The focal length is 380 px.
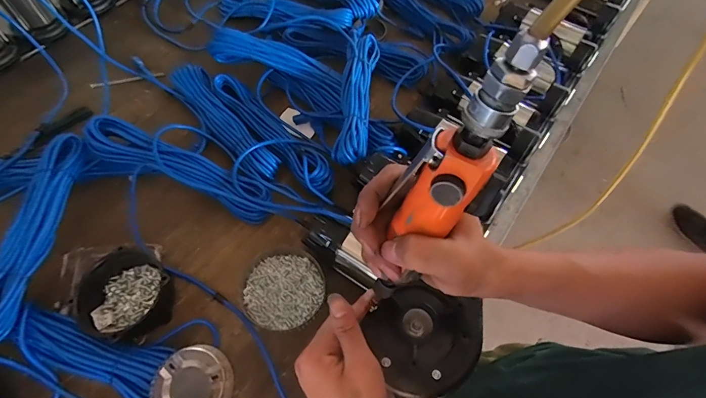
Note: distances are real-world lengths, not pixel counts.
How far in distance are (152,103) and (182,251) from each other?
0.39m

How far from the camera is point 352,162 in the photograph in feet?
2.23

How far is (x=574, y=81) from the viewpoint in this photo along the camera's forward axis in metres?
0.79

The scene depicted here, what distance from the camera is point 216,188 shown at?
659 millimetres

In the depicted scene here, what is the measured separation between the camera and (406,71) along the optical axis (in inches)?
34.48

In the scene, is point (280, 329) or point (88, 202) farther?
point (88, 202)

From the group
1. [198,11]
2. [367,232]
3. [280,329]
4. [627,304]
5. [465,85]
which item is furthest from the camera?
[198,11]

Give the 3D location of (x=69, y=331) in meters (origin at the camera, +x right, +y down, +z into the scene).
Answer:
(-0.414, 0.193, 0.560)

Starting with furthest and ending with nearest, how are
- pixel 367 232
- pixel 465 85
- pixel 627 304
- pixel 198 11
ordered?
pixel 198 11, pixel 465 85, pixel 627 304, pixel 367 232

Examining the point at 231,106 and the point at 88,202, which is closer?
the point at 88,202

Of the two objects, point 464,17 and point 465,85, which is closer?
point 465,85

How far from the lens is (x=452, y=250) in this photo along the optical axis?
9.67 inches

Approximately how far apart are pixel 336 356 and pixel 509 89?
251 mm

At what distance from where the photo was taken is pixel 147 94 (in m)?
0.87

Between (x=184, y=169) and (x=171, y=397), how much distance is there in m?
0.36

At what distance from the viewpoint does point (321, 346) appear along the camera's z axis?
328 millimetres

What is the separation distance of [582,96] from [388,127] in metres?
0.49

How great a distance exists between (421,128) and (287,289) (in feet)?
1.22

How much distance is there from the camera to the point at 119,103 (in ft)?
2.79

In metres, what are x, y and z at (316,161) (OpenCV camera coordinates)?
(-0.069, -0.070, 0.717)

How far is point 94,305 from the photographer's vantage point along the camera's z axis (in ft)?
1.91

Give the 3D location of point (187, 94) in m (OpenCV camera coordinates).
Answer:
(-0.348, -0.219, 0.806)

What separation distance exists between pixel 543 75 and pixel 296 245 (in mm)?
648
